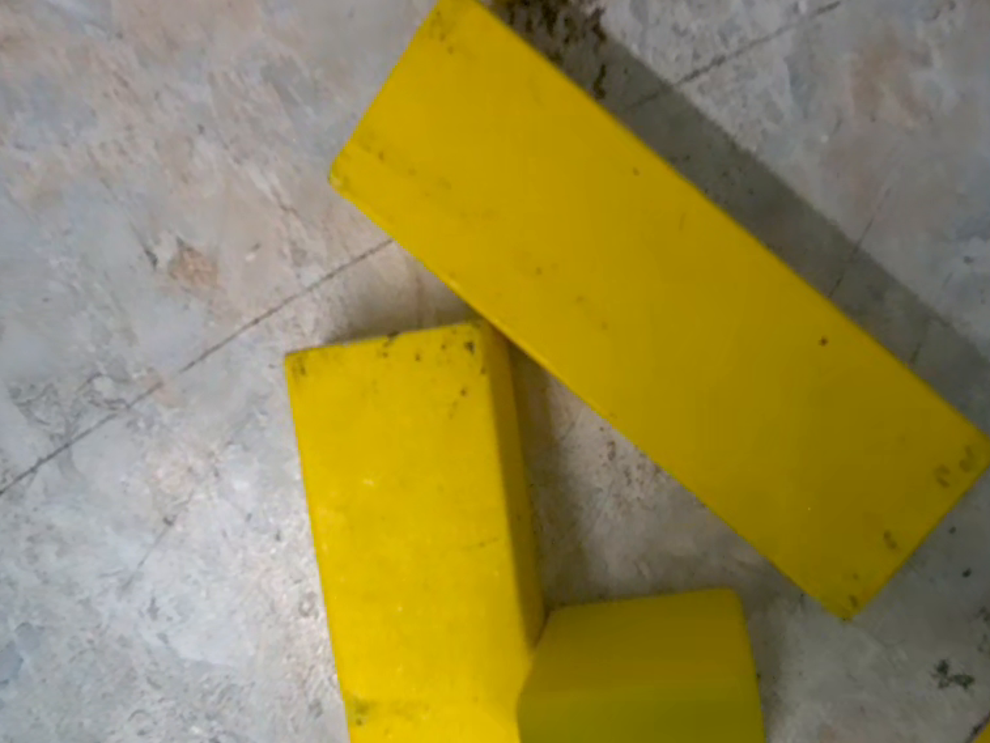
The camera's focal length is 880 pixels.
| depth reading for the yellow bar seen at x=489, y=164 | 0.11 m |
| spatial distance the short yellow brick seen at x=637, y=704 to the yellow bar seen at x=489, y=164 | 0.07 m |
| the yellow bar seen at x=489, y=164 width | 0.03 m |
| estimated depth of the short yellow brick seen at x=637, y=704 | 0.11 m |
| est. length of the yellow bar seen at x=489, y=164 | 0.09 m |
